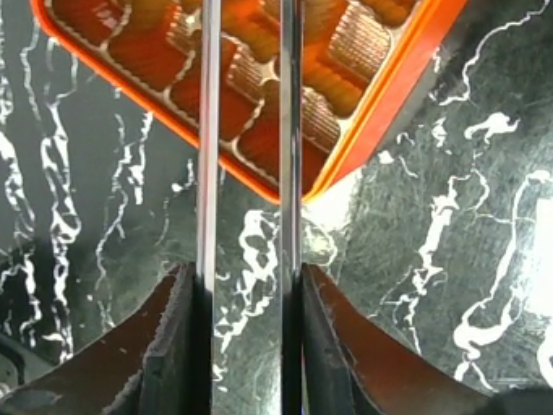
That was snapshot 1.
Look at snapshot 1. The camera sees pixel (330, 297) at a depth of 0.116 meters.
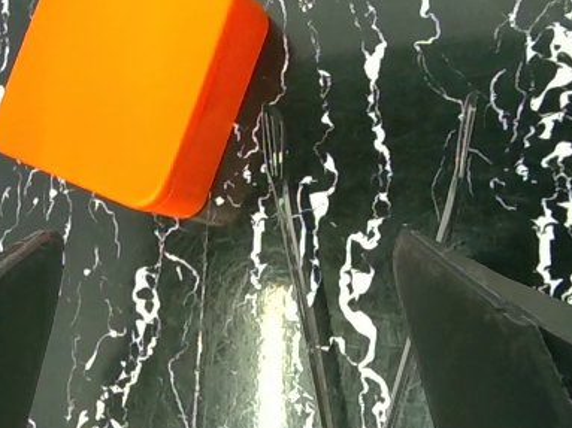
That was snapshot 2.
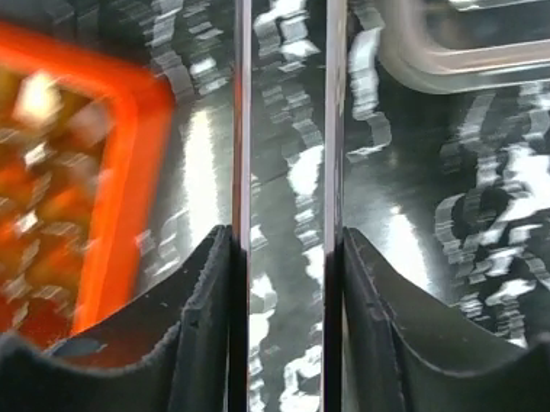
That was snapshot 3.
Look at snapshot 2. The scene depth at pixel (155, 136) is 0.401 meters.
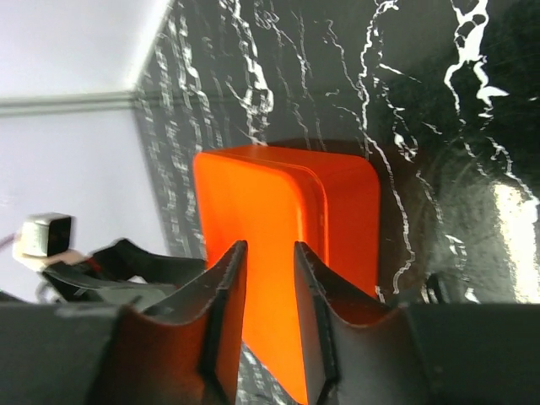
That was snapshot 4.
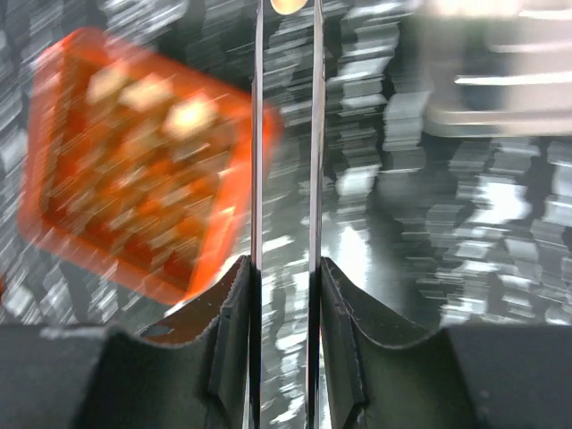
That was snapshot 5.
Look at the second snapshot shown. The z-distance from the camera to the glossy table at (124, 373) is 0.464 meters.
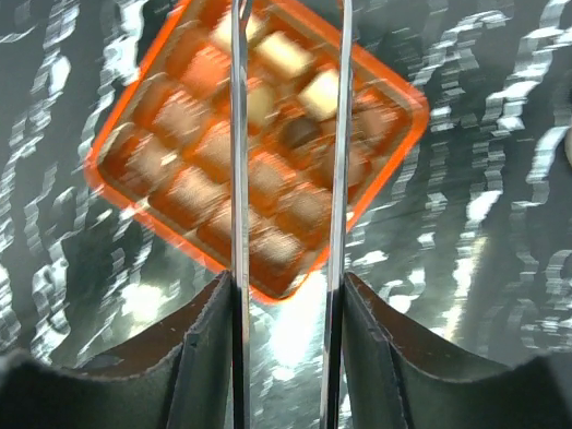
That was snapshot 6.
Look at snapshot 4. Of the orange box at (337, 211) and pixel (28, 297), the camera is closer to the orange box at (337, 211).
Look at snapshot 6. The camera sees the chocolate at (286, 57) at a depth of 0.323 meters.
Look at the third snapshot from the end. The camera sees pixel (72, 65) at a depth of 0.610 meters.
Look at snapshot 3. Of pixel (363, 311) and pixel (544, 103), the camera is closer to pixel (363, 311).
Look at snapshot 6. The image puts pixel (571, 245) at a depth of 0.355 meters.
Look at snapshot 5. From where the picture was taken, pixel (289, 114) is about 0.316 meters away.
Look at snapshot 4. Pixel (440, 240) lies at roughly 0.204 meters from the camera.
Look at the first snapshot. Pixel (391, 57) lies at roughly 0.240 meters from the camera.
